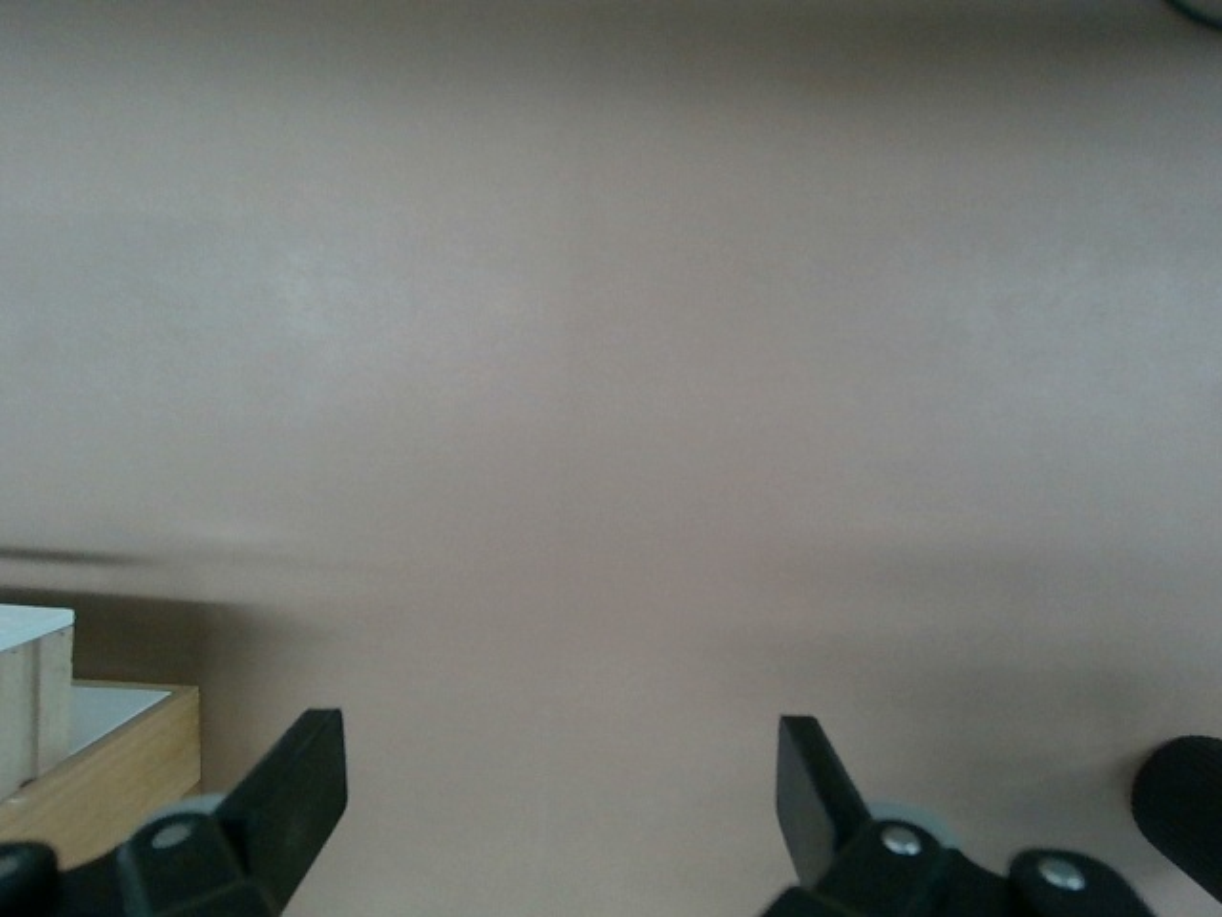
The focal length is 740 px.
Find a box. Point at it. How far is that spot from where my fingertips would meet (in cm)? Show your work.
Where the fingertips would meet: at (567, 730), depth ≈ 16.4 cm
Box: at (35, 635), depth ≈ 41.2 cm
Forward = object depth − fingertip depth = 41.2 − 16.4 = 24.8 cm
Right of the fingertips ≈ -31.6 cm
Down from the fingertips ≈ 3.8 cm
Total distance = √(forward² + right² + down²) = √(24.8² + (-31.6)² + 3.8²) = 40.3 cm
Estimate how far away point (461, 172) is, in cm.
52.2
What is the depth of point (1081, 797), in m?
0.550
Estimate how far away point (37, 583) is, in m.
0.553
